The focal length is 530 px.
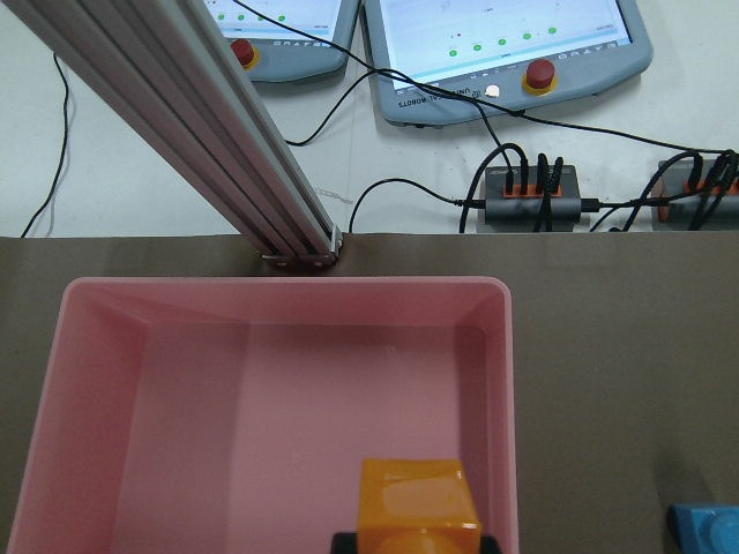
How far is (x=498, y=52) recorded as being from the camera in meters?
0.608

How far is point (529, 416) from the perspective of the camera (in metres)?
0.412

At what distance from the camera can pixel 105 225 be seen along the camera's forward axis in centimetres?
66.6

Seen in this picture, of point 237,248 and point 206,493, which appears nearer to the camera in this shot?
point 206,493

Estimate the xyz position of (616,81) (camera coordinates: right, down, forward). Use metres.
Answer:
(0.264, -0.209, 0.575)

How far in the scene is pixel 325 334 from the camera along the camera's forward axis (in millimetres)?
457

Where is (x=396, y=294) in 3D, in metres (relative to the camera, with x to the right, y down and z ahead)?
(0.018, 0.014, 0.378)

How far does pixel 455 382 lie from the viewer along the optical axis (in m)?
0.428

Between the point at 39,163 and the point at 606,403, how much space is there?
0.739 meters

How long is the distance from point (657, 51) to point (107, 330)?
2.118 feet

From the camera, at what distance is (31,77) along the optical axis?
0.767 metres

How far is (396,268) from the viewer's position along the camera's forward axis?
18.30 inches

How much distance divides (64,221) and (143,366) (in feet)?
1.035

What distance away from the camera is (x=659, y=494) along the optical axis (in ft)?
1.255

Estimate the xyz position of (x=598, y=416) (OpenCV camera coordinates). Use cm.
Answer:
(17.3, 10.7, 40.5)

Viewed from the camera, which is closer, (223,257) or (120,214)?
(223,257)

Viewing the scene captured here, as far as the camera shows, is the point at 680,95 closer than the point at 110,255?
No

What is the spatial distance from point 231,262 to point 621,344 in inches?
13.37

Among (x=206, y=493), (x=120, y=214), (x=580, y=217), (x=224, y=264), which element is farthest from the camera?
(x=120, y=214)

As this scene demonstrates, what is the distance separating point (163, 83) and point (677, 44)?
0.603 metres

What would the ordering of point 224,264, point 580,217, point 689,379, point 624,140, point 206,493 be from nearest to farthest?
point 689,379
point 206,493
point 224,264
point 580,217
point 624,140

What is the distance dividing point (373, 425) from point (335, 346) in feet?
0.236

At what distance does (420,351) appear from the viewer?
0.440 m
